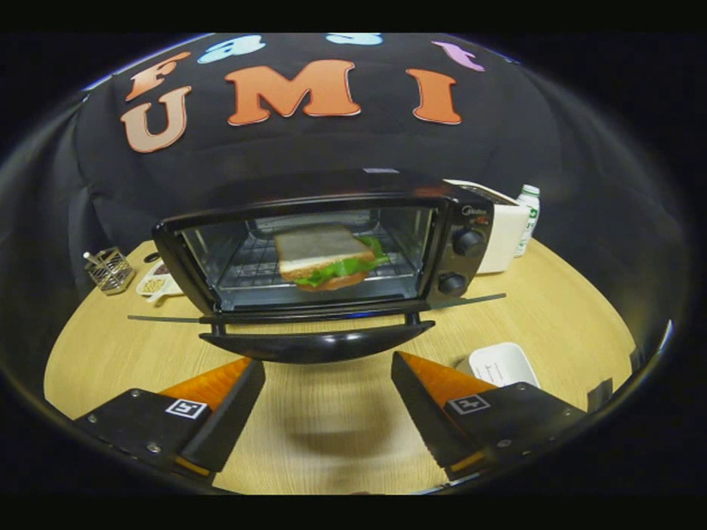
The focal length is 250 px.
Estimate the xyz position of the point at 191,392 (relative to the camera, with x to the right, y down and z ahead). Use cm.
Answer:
(-7.2, 6.7, 8.0)

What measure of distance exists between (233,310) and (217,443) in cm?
26.5

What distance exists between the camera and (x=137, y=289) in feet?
1.160

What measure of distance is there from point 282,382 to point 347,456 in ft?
0.400

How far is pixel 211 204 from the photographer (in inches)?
8.91

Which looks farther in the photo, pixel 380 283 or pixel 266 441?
pixel 380 283

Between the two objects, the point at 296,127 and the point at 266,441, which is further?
the point at 296,127

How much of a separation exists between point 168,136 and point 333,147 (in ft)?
1.554

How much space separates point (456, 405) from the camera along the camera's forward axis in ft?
0.240

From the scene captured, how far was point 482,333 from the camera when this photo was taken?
0.308m

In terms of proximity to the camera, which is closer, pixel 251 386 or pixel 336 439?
pixel 251 386

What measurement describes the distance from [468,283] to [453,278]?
1.30 inches

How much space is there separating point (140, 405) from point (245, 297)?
27.0 centimetres

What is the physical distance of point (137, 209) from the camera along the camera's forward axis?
56.8cm

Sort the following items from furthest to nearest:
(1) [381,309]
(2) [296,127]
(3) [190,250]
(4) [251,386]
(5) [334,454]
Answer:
(2) [296,127] → (1) [381,309] → (3) [190,250] → (5) [334,454] → (4) [251,386]

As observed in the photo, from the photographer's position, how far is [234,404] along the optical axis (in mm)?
83

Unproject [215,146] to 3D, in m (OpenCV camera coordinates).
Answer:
(-0.348, -0.365, 0.503)

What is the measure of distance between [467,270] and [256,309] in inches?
10.85

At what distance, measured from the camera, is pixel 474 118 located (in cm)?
51.0

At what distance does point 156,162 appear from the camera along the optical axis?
19.22 inches

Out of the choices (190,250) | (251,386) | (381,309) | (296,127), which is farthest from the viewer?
(296,127)

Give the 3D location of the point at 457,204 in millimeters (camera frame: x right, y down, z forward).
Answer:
(101, -67, 217)

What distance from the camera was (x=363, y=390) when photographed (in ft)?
0.778
